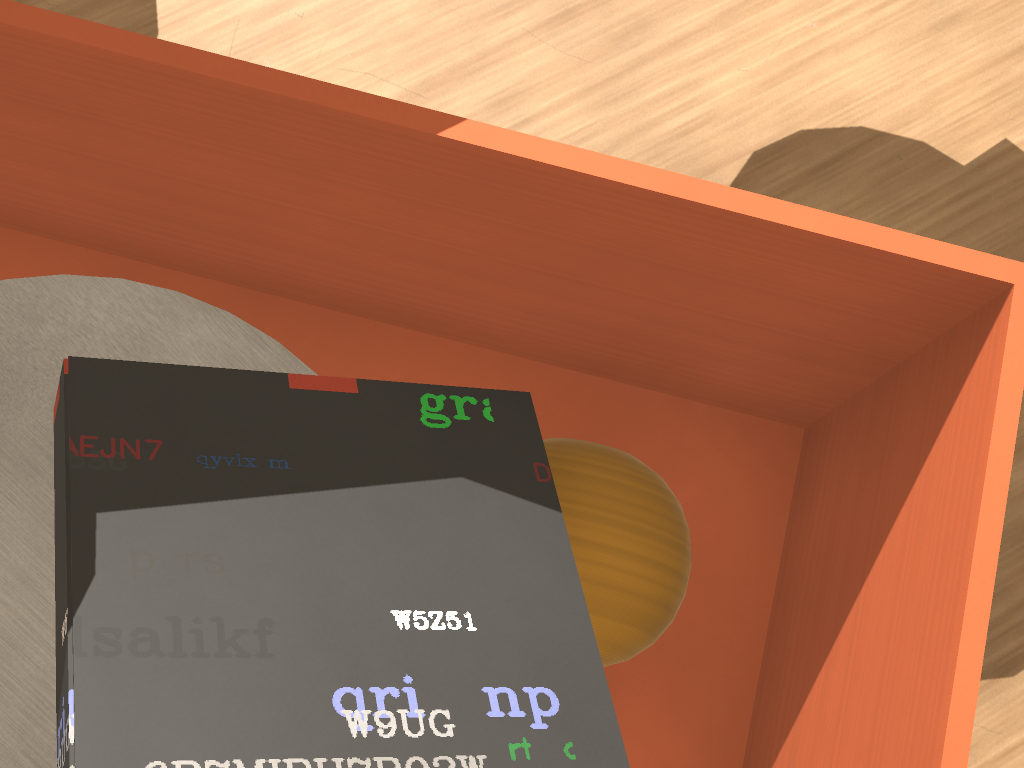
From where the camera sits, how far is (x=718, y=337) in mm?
445

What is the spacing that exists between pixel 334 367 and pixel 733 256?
171mm

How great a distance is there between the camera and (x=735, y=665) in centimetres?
49.7

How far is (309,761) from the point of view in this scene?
13.20 inches

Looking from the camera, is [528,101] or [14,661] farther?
[528,101]

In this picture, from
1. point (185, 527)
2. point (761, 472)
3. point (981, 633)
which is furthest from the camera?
point (761, 472)

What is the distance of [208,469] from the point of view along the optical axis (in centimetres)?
37.9

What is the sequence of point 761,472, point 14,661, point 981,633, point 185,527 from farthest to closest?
point 761,472 > point 14,661 > point 185,527 > point 981,633

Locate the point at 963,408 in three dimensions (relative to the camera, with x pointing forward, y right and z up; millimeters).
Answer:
(370, 109, -6)

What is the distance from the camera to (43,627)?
0.411 meters

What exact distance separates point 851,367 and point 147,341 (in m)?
0.203

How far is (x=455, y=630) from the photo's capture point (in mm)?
372

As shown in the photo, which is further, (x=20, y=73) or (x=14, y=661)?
(x=14, y=661)

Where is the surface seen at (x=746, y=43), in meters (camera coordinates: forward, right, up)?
(0.553, 0.084, 0.123)

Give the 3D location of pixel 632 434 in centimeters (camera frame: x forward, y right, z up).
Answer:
(51.1, 4.0, -1.7)

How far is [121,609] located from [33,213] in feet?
0.601

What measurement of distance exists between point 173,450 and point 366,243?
9.0 cm

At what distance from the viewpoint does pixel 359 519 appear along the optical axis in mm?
385

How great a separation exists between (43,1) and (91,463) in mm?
227

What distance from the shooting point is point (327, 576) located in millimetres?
370

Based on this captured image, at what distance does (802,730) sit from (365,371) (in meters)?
0.181

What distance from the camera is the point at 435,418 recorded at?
1.367ft

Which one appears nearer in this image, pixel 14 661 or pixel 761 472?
pixel 14 661
